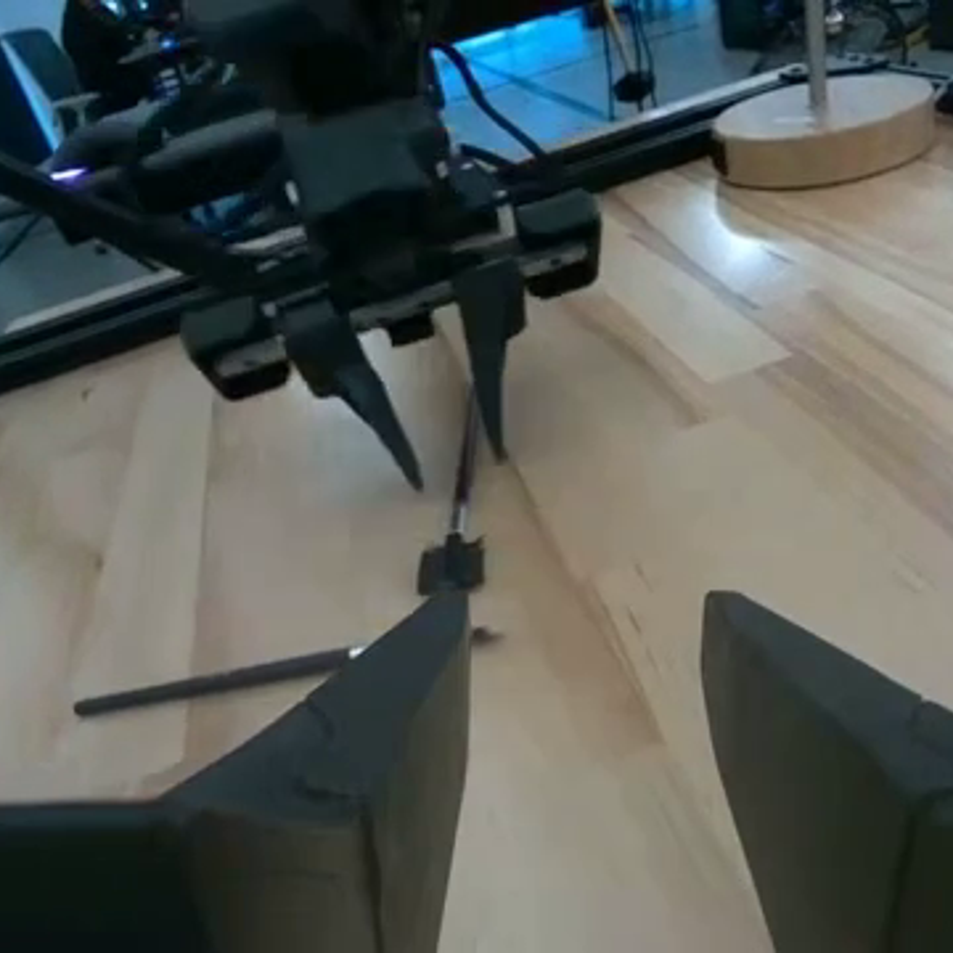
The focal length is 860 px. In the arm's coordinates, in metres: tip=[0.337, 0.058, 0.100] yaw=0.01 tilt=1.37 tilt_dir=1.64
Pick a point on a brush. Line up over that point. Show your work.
Brush: pixel (461, 517)
Spot straight below the gripper: below the picture
Error right in the picture ≈ -0.060 m
Error up in the picture ≈ 0.198 m
Picture right, in the arm's axes = (cos(yaw), sin(yaw)) = (cos(0.01), sin(0.01)) = (1.000, 0.010)
Picture up, in the arm's axes = (-sin(yaw), cos(yaw)) = (-0.010, 1.000)
Move = error right × picture right + error up × picture up = -0.060 × (1.000, 0.010) + 0.198 × (-0.010, 1.000) = (-0.062, 0.197) m
Target = tip + move = (0.337, 0.058) + (-0.062, 0.197) = (0.275, 0.255) m
Length of the move = √((-0.062)² + 0.197²) = 0.207 m
Lined up already (within 0.02 m)? 0.207 ≥ 0.02, so no
